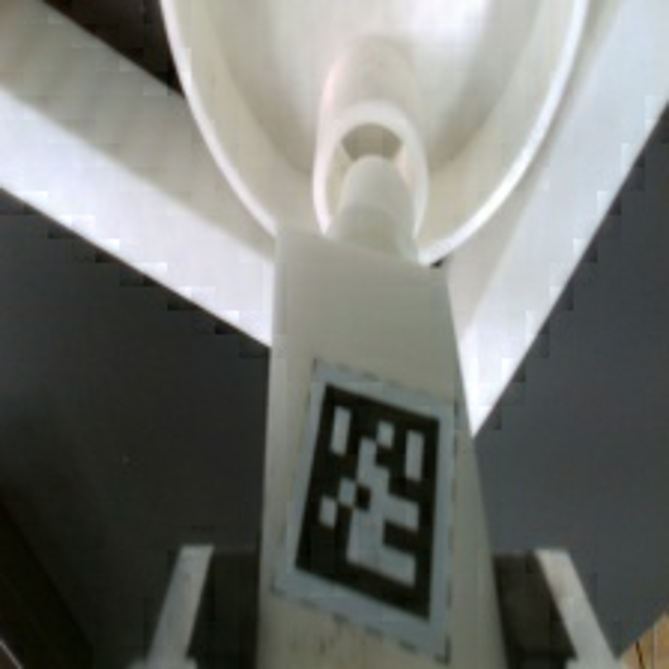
<question>At what distance from the camera does the spot at [126, 303] appear?</question>
<answer>around 0.194 meters</answer>
<question>Of the spot at [106, 368] and the spot at [622, 294], which has the smaller depth?</question>
<answer>the spot at [622, 294]</answer>
<question>what's the real distance the spot at [527, 171] to the spot at [106, 368]</question>
<answer>around 0.177 meters</answer>
<question>How far does the camera sit from the spot at [568, 437]?</question>
<answer>around 0.208 meters</answer>
<question>Length of the straight line joining the spot at [126, 303] and the spot at [622, 294]?</question>
<answer>around 0.193 meters</answer>
<question>In this image, which is closer: the spot at [70, 628] or the spot at [527, 171]?</question>
<answer>the spot at [527, 171]</answer>
<question>What distance is the spot at [106, 565] from the camera at?</question>
<answer>around 0.274 meters</answer>
